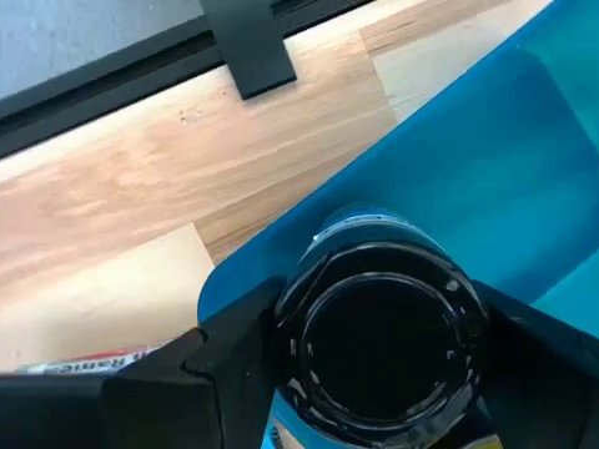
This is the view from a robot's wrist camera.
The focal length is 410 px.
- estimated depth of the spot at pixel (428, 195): 18.3 cm
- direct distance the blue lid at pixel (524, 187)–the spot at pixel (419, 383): 14.4 cm
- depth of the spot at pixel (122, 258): 18.3 cm
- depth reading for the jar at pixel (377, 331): 7.7 cm
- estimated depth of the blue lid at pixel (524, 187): 18.3 cm
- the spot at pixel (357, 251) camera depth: 7.8 cm
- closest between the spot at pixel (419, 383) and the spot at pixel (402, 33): The spot at pixel (419, 383)
